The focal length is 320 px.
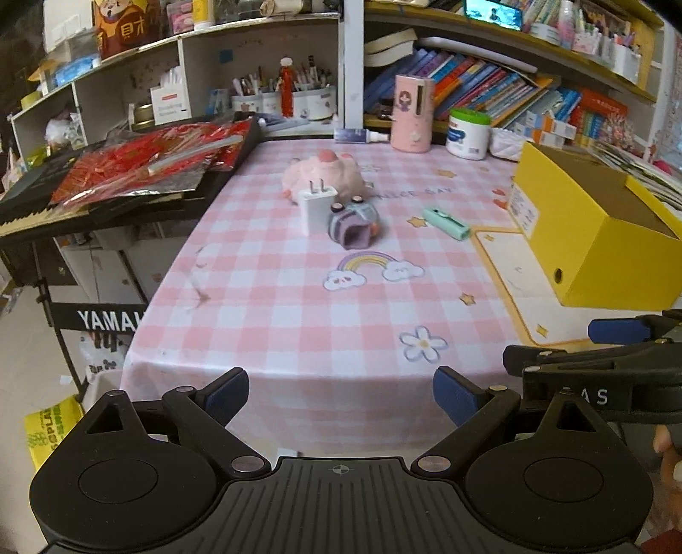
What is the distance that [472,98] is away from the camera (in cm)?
65.8

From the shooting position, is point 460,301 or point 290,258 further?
point 290,258

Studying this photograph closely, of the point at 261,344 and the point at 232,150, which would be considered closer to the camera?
the point at 261,344

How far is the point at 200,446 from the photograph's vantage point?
0.07 metres

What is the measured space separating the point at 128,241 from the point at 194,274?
33.36 inches

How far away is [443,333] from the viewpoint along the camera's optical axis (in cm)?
27.4

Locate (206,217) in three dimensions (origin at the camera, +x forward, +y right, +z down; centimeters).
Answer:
(42.0, -19.6, -11.0)

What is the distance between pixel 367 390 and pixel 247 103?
0.84m

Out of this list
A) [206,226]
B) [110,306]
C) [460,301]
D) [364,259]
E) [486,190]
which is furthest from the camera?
[110,306]

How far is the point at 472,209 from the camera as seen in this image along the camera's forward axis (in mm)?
444

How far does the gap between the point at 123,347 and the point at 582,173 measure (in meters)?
1.35

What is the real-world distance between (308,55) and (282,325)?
33.93 inches

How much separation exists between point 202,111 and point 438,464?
934 millimetres

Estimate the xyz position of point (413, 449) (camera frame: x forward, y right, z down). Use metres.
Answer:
(0.305, 0.075, 0.165)

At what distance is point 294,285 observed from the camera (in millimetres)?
318

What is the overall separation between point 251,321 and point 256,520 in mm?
249

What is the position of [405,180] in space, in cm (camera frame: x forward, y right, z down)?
(50.5, 10.5, -19.0)

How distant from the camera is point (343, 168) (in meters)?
0.38

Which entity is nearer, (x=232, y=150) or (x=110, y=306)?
(x=232, y=150)

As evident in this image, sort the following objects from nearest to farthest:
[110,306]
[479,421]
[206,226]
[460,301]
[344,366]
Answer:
[479,421] → [344,366] → [460,301] → [206,226] → [110,306]

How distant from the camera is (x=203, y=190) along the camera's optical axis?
1.525 feet

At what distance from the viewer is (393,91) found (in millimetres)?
664

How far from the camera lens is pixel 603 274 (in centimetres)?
25.9
